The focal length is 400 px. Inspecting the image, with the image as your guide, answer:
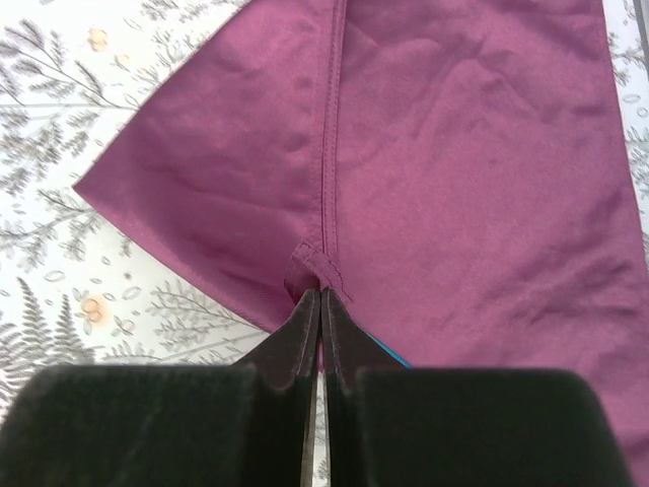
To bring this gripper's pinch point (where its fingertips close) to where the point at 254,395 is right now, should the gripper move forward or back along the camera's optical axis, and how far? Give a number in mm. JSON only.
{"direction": "back", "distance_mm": 113}

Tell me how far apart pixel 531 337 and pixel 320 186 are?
0.158 metres

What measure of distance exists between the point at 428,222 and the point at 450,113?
0.070 metres

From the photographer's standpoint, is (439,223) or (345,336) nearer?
(345,336)

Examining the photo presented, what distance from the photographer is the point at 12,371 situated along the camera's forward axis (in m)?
0.225

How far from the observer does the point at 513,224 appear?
243 millimetres

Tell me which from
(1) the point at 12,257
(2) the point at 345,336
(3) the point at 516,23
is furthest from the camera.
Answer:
(3) the point at 516,23

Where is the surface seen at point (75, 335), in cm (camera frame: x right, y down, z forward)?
(-14.4, 5.1, 22.8)

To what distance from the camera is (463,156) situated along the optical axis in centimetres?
24.4

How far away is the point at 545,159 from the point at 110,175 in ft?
0.865

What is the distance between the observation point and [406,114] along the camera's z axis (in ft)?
0.802

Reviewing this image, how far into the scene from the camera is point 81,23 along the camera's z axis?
238 millimetres

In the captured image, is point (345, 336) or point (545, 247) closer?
point (345, 336)

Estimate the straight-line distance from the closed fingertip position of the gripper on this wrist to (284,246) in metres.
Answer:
0.079

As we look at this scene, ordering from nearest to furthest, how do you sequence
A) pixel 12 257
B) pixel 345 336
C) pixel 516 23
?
pixel 345 336 < pixel 12 257 < pixel 516 23

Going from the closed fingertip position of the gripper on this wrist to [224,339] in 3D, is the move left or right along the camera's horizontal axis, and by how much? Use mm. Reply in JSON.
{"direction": "left", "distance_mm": 57}

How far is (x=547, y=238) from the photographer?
0.798ft

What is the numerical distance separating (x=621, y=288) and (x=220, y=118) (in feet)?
0.876

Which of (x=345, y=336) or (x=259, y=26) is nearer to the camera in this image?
(x=345, y=336)

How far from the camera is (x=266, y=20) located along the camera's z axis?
23.8cm

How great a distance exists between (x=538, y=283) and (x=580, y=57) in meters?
0.147

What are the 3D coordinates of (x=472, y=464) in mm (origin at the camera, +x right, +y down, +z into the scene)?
(11, 16, 29)

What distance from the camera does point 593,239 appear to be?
0.246m

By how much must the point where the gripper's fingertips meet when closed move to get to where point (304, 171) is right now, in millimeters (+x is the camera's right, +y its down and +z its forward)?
(-10, -63, 83)

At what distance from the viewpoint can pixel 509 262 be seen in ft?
0.780

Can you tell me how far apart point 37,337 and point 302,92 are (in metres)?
0.210

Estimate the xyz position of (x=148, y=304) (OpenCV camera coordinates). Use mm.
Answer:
(-103, 33, 231)
